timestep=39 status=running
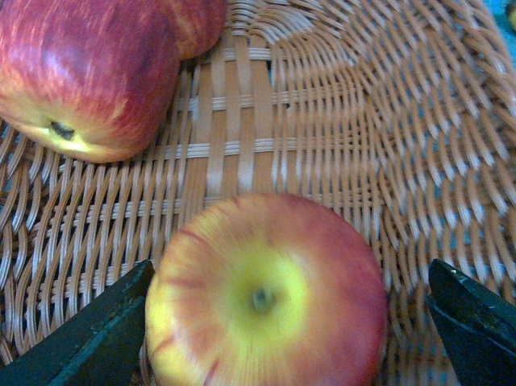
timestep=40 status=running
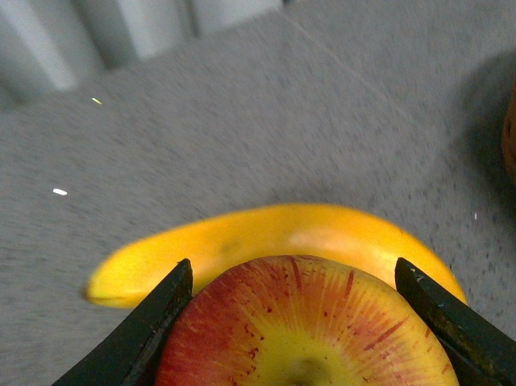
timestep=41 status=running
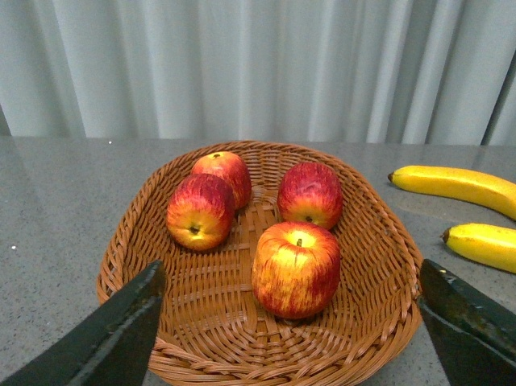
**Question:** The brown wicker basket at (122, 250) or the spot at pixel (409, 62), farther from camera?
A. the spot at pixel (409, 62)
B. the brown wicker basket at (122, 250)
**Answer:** A

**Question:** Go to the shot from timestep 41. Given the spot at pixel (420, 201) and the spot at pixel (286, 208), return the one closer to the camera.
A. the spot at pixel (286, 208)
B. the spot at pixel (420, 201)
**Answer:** A

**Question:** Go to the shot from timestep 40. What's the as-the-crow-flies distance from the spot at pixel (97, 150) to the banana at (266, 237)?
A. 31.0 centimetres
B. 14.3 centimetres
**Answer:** B

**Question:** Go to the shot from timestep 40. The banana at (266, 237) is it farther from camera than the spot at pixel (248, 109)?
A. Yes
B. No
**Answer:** B

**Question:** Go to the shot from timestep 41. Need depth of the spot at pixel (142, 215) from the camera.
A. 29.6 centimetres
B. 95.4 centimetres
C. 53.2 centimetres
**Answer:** A

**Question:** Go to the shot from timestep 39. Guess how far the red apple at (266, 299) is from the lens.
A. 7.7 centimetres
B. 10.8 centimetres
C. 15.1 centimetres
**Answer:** A

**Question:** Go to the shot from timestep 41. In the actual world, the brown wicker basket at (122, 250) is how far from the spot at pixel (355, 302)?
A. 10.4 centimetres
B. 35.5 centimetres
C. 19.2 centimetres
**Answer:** C

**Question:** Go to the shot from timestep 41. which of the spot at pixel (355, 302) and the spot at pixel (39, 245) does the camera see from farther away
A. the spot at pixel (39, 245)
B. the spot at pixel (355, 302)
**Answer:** A

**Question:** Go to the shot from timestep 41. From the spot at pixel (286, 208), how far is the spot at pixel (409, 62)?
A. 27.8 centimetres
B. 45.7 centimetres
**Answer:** B

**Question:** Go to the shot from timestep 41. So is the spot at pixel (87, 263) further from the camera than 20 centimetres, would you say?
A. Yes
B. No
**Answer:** A

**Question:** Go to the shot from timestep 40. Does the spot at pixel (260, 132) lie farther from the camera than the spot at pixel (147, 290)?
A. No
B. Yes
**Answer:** B

